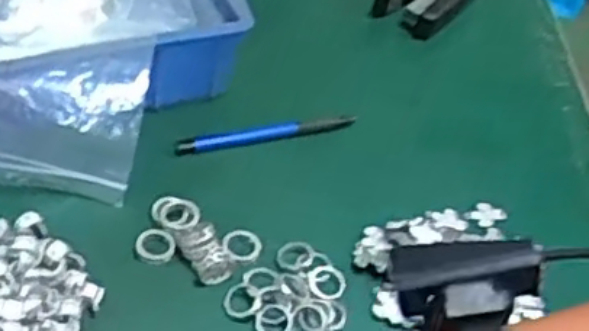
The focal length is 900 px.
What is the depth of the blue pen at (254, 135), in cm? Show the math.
Opposite edges: (173, 149), (355, 120)
Physical size across the view ≈ 14.0 cm
Size in pixels = √((355 − 173)² + (149 − 120)²) = 184 px
Distance = focal length × physical size / size in pixels = 900 × 14.0 / 184 = 68.5 cm
